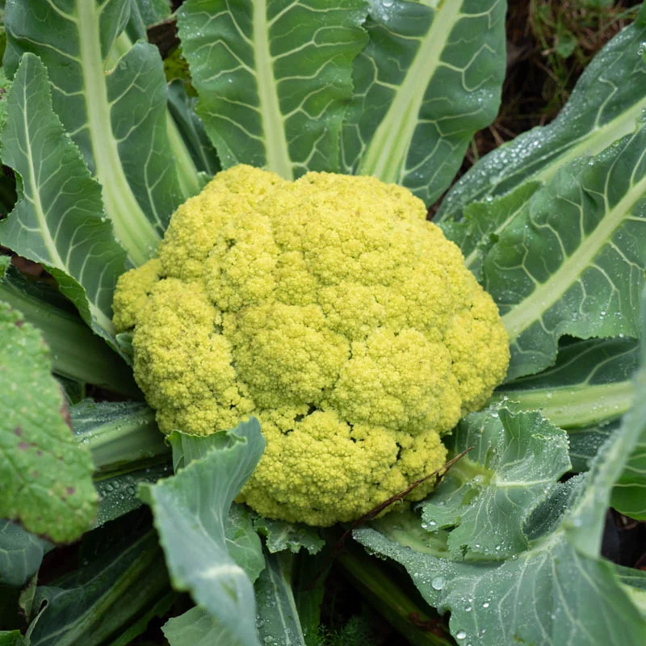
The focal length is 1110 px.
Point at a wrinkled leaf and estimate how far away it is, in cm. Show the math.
Pixel: (496, 481)
Edges: (452, 557), (536, 413)
Apparent size = sqrt((536 - 452)**2 + (557 - 413)**2) = 167 px
True size ~ 7.5 cm
Distance from the camera = focal length * true size / apparent size = 1110 * 7.5 / 167 = 49.9 cm
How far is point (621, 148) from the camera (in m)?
0.55
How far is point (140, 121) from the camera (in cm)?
59.1
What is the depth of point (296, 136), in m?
0.62
